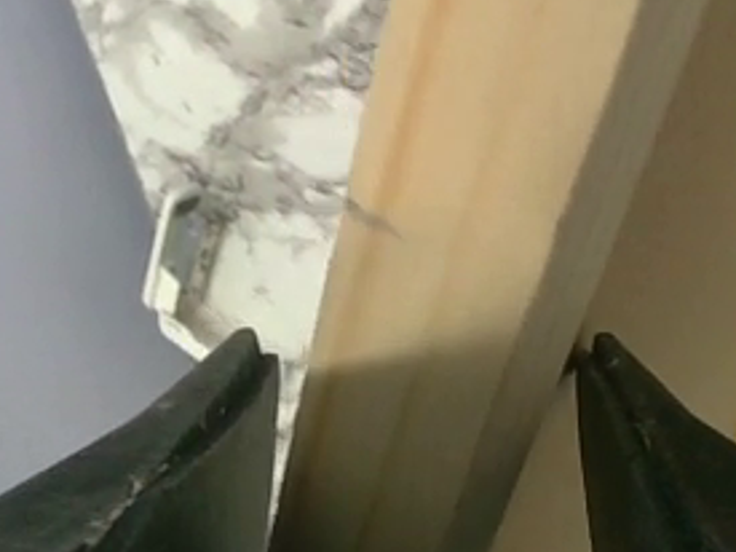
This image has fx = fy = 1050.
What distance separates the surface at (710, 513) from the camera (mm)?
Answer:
82
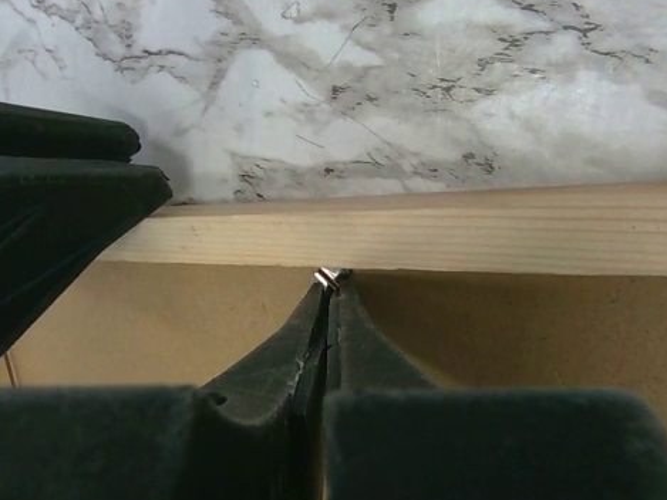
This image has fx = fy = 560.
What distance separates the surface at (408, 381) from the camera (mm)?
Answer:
81
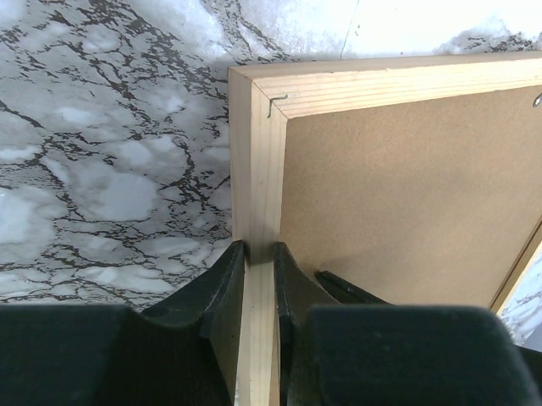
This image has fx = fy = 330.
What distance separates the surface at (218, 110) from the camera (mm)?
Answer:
125
